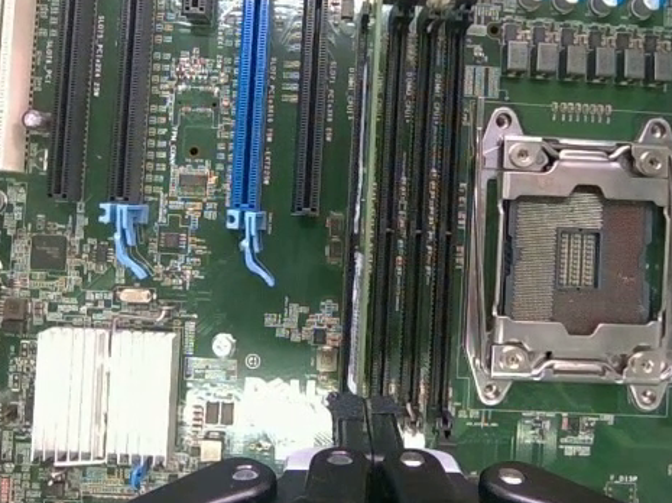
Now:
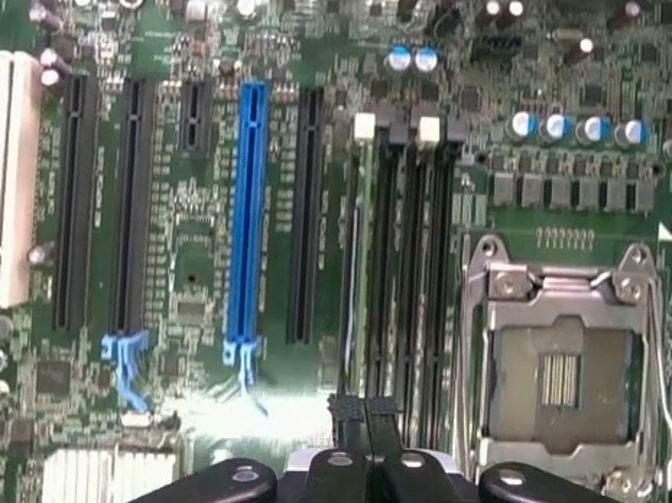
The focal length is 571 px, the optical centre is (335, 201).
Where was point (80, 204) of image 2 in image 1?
[78, 68]
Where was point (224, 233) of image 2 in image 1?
[228, 104]
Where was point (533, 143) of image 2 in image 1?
[548, 15]
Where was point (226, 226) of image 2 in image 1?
[230, 96]
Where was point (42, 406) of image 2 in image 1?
[37, 284]
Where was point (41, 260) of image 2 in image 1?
[37, 126]
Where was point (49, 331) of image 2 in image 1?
[45, 203]
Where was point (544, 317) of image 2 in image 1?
[561, 188]
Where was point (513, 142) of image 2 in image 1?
[527, 13]
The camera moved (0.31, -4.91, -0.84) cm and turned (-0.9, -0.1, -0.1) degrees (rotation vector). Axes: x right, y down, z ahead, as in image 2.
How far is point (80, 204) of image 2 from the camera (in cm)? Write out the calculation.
Match in image 1: (78, 68)
Lens distortion: small
Without the rotation = (78, 68) rotated by (0.9, 0.1, 0.1) degrees = (78, 58)
Shift in y = 58 - 204 = -146 px
Pixels from centre = 58 - 201 = -143 px
Depth = (focal length · move down - pixels from centre · move ahead) / shift = (571 · (-4.91) - (-143) · (-0.84)) / (-146) = (-2803.61 - 120.12) / (-146) = -2923.73 / (-146) = 20.0 cm
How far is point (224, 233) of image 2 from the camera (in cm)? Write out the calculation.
Match in image 1: (228, 104)
Lens distortion: small
Without the rotation = (228, 104) rotated by (0.9, 0.1, 0.1) degrees = (229, 95)
Shift in y = 95 - 233 = -138 px
Pixels from centre = 95 - 201 = -106 px
Depth = (focal length · move down - pixels from centre · move ahead) / shift = (571 · (-4.91) - (-106) · (-0.84)) / (-138) = (-2803.61 - 89.04) / (-138) = -2892.65 / (-138) = 21.0 cm
